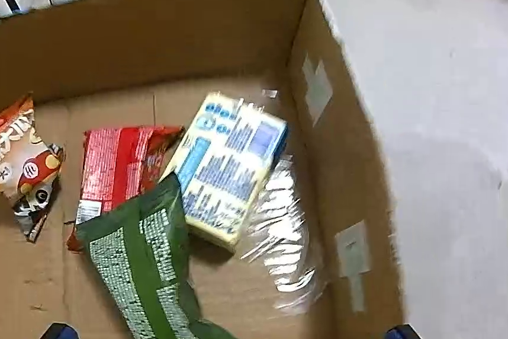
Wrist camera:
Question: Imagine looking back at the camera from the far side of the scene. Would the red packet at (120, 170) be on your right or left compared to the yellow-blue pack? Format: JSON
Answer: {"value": "right"}

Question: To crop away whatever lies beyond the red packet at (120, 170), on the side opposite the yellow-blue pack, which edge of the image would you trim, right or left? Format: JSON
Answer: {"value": "left"}

